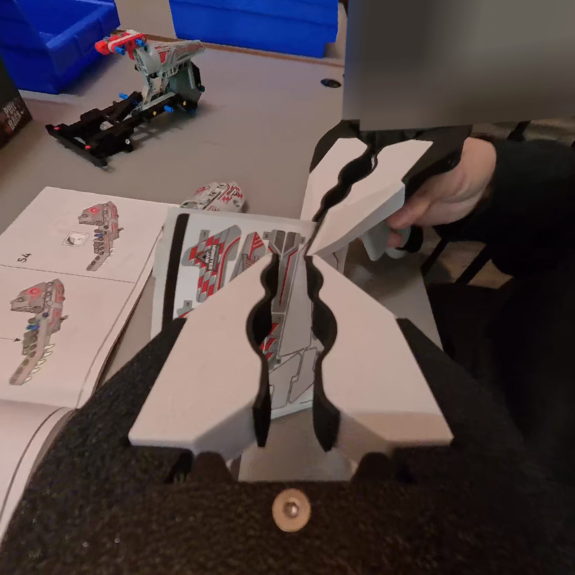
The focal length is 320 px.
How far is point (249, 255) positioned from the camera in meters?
0.144

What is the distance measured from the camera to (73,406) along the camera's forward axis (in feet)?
0.636

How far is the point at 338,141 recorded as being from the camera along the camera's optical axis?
0.213 meters

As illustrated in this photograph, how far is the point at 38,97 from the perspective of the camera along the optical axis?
406 millimetres

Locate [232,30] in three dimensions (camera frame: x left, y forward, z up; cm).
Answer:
(9.4, 56.7, 44.8)

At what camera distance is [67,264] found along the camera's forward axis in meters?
0.258

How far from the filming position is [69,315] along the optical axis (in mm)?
229

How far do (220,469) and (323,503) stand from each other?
20 millimetres

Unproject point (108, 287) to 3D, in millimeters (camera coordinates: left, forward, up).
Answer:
(137, 248, -1)

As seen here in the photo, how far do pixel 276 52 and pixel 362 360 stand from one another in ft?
2.242

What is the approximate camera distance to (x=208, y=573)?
4.3 cm

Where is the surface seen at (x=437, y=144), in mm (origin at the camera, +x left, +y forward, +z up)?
(-85, 179, 80)

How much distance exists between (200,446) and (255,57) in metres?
0.666

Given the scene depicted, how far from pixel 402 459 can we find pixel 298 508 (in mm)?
23

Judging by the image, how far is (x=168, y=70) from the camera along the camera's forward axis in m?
0.355

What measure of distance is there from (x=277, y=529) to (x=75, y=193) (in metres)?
0.352

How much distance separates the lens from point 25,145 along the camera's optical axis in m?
0.345

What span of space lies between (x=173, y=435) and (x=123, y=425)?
0.037 feet
